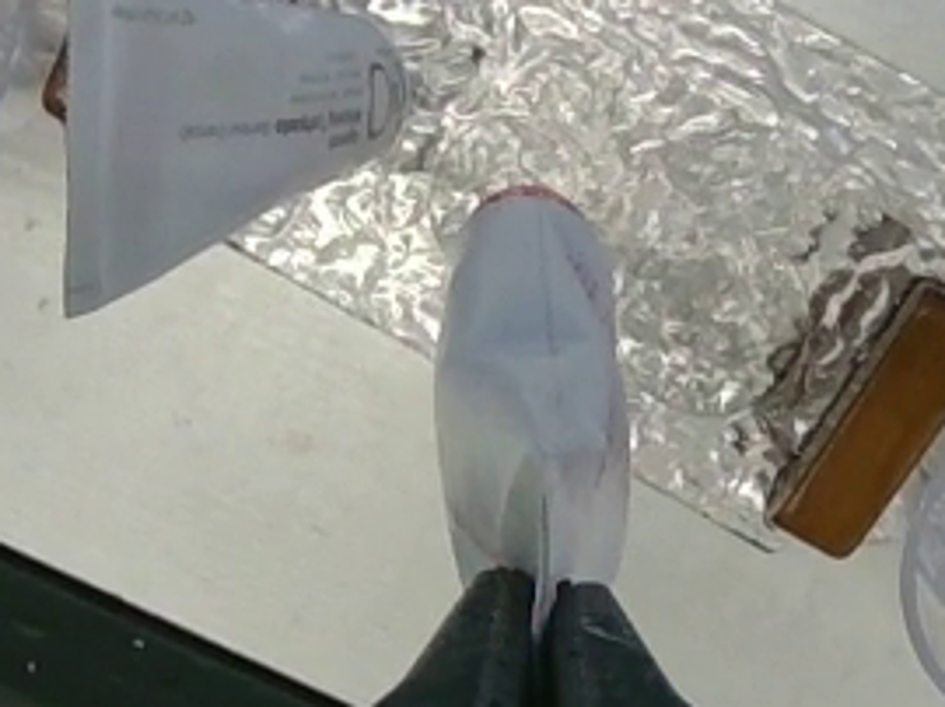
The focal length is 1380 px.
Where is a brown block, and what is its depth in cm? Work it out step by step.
Location: (908, 383)
Opposite edges: (840, 393), (923, 451)
Apparent size = √((923 - 840)² + (451 - 393)²) = 101 px
Physical size ≈ 2.1 cm
Depth = focal length · physical size / apparent size = 1380 · 2.1 / 101 = 28.7 cm
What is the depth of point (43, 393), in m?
0.379
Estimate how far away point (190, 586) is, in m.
0.395
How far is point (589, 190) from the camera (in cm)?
35.0
